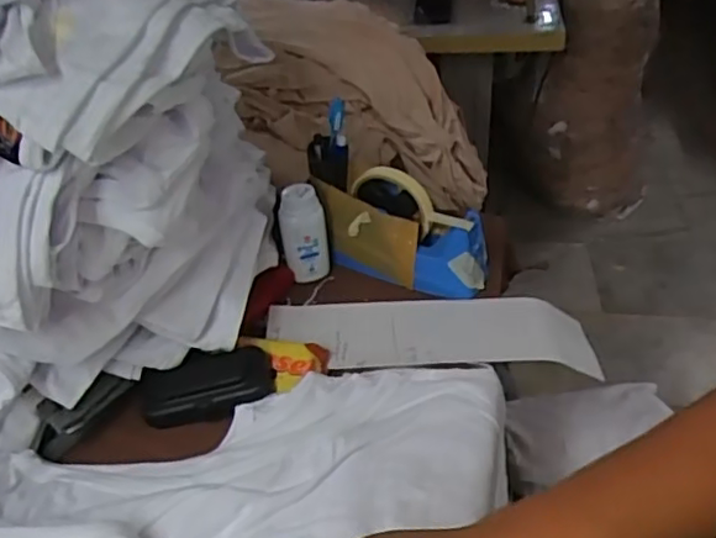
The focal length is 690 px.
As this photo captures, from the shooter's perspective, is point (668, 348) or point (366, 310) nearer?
point (366, 310)

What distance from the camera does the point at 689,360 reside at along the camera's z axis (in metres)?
1.64

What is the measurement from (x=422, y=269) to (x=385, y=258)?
40mm

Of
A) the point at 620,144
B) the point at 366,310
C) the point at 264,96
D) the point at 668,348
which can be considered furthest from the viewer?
the point at 620,144

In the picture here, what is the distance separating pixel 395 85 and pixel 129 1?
1.561 feet

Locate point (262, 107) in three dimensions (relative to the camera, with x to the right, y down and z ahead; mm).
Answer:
(-110, -185, 795)

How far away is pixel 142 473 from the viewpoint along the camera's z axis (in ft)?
1.75

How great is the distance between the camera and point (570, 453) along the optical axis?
2.876ft

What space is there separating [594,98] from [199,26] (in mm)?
1542

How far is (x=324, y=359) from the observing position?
2.037 ft

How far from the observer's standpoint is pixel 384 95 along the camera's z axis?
2.773ft

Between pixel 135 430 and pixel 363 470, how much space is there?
0.20 m

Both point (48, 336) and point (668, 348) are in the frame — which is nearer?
point (48, 336)

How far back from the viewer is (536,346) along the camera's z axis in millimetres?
633

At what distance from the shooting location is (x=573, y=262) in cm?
192.8

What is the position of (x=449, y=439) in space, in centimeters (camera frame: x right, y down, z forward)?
(7.3, 13.5, 54.5)

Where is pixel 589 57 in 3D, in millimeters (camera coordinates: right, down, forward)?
(561, -513, 1678)

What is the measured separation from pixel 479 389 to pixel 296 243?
0.23 m

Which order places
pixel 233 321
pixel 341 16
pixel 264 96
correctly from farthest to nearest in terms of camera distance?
pixel 341 16
pixel 264 96
pixel 233 321

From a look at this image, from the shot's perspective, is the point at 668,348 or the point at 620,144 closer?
the point at 668,348

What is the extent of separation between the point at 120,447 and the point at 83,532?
5.15 inches

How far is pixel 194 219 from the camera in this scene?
0.51 m

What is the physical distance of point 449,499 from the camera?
19.81 inches
